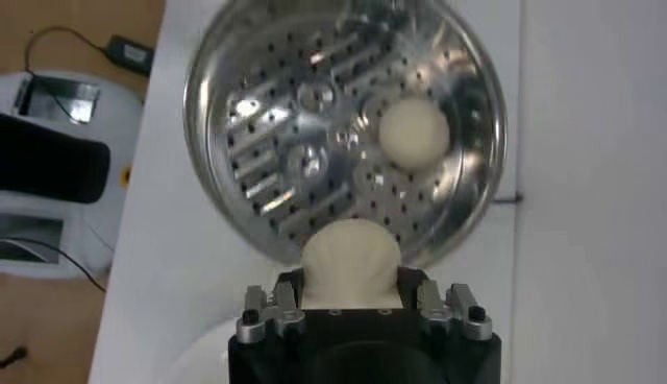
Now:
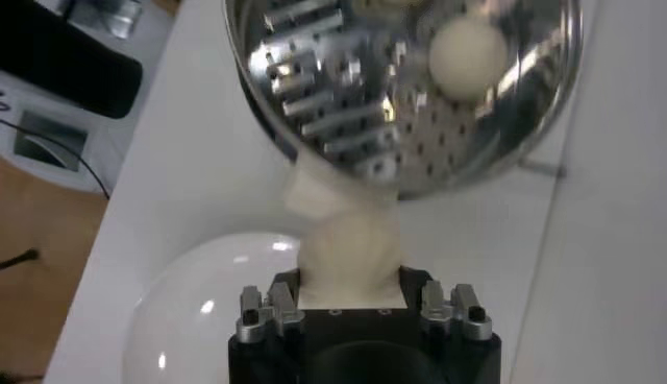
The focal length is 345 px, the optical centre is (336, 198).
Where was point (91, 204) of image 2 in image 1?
[76, 288]
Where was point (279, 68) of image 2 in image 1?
[248, 176]
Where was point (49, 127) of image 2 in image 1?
[22, 225]
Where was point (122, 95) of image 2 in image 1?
[93, 180]
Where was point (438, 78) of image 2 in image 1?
[391, 154]
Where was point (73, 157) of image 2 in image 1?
[51, 250]
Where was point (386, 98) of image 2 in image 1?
[348, 182]
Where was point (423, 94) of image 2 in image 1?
[380, 172]
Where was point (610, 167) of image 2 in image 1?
[559, 191]
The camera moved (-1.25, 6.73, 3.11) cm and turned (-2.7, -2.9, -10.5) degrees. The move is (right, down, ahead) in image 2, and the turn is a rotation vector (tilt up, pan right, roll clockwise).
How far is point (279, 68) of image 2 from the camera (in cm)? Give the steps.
Match in image 1: (248, 176)
Lens distortion: small
Without the rotation = (248, 176) rotated by (2.7, 2.9, 10.5) degrees = (273, 146)
Shift in y = 146 − 68 = 78 px
Pixels from centre = 146 − 198 = -52 px
Depth = (focal length × move down − pixels from centre × move ahead) / shift = (345 × 6.73 − (-52) × 3.11) / 78 = (2321.85 − (-161.72)) / 78 = 2483.57 / 78 = 31.8 cm
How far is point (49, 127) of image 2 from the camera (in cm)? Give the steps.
Match in image 1: (22, 225)
Lens distortion: small
Without the rotation = (22, 225) rotated by (2.7, 2.9, 10.5) degrees = (54, 154)
Shift in y = 154 − 127 = 27 px
Pixels from centre = 154 − 198 = -44 px
Depth = (focal length × move down − pixels from centre × move ahead) / shift = (345 × 6.73 − (-44) × 3.11) / 27 = (2321.85 − (-136.84)) / 27 = 2458.69 / 27 = 91.1 cm
